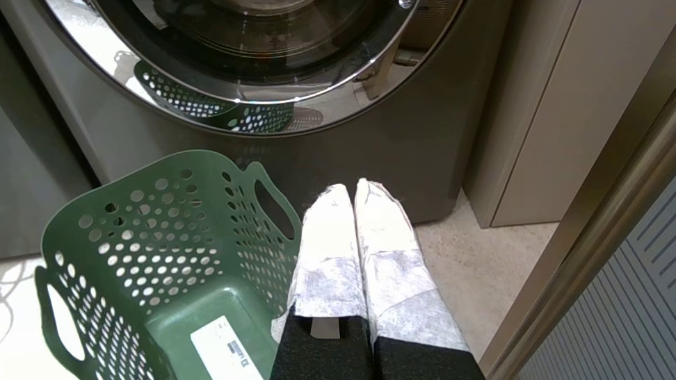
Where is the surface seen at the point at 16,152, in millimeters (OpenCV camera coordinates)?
(-511, -60, 685)

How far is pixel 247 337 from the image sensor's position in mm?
747

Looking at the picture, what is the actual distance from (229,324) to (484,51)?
0.587 meters

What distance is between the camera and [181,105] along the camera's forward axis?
2.049 feet

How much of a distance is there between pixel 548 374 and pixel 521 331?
5.3 centimetres

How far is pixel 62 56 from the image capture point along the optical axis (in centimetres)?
56.8

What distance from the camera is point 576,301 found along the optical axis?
44.7cm

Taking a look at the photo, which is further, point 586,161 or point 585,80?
point 586,161

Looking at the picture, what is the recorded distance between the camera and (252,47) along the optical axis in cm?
58.2

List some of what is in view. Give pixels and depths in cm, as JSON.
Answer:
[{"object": "white sticker", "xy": [227, 359], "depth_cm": 72.2}, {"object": "slatted panel", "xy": [669, 276], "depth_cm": 33.1}, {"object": "basket", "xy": [160, 276], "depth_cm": 73.1}]

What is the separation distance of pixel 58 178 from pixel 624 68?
2.917 feet

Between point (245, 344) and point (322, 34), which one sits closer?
point (322, 34)

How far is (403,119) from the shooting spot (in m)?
0.695

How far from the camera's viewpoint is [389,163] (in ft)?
2.495

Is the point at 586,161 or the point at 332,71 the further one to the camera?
the point at 586,161

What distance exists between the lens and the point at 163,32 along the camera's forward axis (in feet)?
1.815

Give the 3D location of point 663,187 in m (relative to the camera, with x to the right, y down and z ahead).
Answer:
(0.228, -0.002, 0.330)

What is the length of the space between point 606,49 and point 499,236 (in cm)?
38.5
